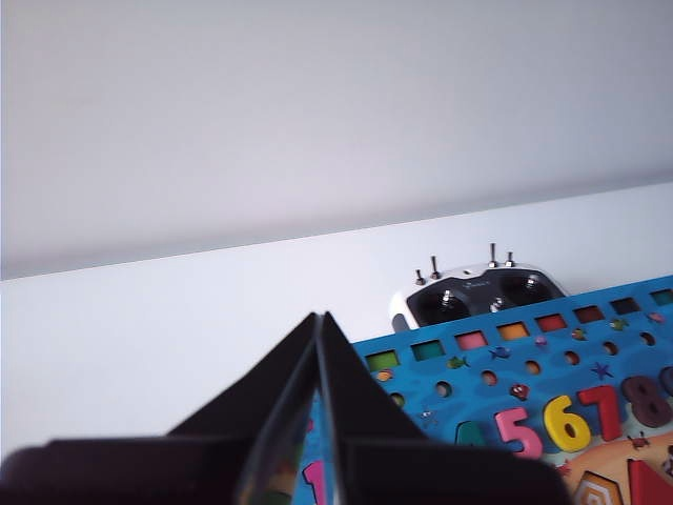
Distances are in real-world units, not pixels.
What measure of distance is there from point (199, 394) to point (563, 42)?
0.592 meters

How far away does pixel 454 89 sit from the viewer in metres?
0.603

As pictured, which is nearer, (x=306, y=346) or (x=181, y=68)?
(x=306, y=346)

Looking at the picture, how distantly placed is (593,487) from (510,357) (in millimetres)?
112

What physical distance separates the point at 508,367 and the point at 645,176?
0.584 metres

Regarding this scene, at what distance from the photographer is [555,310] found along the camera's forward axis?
448mm

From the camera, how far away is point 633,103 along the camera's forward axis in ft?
2.327

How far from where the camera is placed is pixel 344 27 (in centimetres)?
50.6

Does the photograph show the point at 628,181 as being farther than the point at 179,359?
Yes

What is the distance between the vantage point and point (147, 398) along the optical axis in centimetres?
43.3

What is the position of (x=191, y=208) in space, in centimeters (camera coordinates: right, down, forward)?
(-18.9, -5.5, 58.8)

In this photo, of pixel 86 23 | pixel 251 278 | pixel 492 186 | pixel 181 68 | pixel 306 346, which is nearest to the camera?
pixel 306 346

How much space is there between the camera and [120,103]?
0.487 metres

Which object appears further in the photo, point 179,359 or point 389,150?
point 389,150

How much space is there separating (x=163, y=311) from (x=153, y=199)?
0.456ft

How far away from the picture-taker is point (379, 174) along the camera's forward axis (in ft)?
2.134

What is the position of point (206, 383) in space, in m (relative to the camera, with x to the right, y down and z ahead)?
(-0.129, 0.121, 0.446)

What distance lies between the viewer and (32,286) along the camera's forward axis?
54.3 centimetres

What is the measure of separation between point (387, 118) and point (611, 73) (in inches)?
13.02

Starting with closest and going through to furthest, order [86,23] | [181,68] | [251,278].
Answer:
[86,23], [181,68], [251,278]

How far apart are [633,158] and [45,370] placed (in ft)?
2.822

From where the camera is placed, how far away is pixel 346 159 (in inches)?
24.30

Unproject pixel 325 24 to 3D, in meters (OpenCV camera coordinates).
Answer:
(-0.021, -0.238, 0.498)
